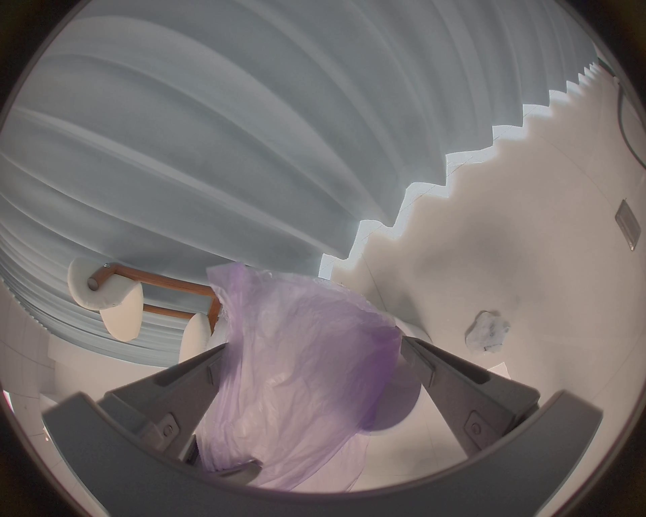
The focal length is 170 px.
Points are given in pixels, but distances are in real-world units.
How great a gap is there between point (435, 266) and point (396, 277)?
120 millimetres

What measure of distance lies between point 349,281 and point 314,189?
339 millimetres

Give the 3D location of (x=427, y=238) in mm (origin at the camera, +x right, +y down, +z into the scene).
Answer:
(315, -60, 473)

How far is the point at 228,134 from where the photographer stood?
0.28 metres

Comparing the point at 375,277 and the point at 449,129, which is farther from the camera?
the point at 375,277

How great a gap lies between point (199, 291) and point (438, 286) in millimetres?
647

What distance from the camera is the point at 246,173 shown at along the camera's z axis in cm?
34.4

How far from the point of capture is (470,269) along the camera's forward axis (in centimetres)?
35.8

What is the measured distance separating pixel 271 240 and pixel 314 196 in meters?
0.20

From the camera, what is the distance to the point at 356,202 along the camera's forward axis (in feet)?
1.64

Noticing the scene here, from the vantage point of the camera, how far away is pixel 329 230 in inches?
21.15

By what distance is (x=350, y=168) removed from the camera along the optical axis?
1.171 ft

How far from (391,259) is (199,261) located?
2.094 feet

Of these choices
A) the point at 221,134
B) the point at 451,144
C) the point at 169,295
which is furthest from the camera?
the point at 169,295

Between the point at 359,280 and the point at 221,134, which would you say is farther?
the point at 359,280

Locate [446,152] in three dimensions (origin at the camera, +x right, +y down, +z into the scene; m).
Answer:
(0.382, -0.325, 0.416)

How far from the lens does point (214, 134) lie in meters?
0.27

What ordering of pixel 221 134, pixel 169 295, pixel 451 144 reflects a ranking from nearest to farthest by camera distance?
pixel 221 134, pixel 451 144, pixel 169 295

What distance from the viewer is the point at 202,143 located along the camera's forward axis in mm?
266

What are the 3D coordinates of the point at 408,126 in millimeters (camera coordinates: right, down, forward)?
(201, -309, 323)

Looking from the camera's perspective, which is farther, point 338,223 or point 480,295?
point 338,223

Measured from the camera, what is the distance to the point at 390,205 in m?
0.48

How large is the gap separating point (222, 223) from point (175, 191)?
152 mm
